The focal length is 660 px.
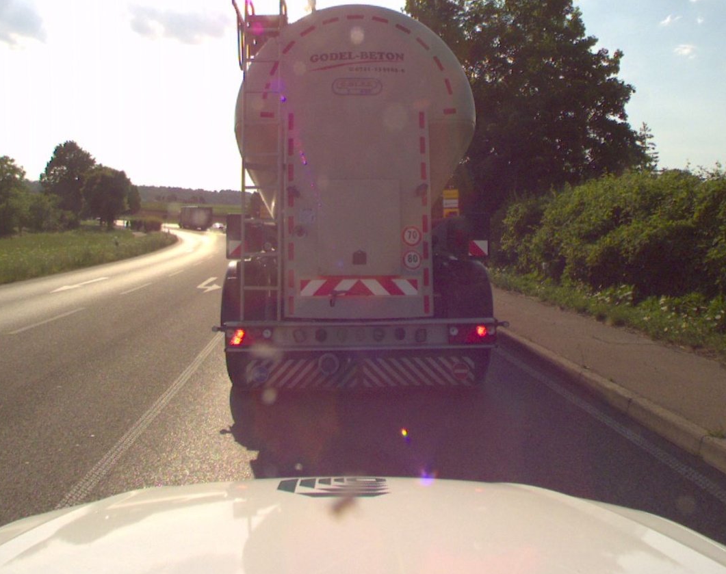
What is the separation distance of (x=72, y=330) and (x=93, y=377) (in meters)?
3.42

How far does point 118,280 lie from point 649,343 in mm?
15940

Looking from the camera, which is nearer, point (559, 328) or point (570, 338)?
point (570, 338)

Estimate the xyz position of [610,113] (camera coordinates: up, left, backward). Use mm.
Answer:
(6709, -9429, -25810)

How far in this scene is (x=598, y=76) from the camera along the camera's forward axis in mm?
26914

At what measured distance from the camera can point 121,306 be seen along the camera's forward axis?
43.1ft

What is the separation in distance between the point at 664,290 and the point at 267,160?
7184mm

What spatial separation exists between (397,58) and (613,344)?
14.4 ft

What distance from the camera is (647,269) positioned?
10828 mm

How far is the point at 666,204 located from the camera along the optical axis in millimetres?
10990

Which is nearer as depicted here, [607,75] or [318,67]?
[318,67]

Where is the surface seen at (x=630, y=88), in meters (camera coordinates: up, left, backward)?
(7.44, -9.94, -25.08)

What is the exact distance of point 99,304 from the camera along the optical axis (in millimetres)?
13434

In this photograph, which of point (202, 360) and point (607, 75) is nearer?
point (202, 360)

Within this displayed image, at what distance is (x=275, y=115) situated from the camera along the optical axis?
20.7ft

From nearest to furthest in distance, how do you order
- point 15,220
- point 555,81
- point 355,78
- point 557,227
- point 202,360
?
point 355,78 < point 202,360 < point 557,227 < point 555,81 < point 15,220

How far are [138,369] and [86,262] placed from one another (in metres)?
21.5

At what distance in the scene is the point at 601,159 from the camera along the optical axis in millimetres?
25441

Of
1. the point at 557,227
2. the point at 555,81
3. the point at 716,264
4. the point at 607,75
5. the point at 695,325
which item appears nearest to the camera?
the point at 695,325

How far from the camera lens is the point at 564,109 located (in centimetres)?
2458

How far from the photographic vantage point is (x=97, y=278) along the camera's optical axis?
20.3 metres

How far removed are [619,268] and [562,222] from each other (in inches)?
159

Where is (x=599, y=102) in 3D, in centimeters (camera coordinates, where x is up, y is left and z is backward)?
(702, -893, -2543)
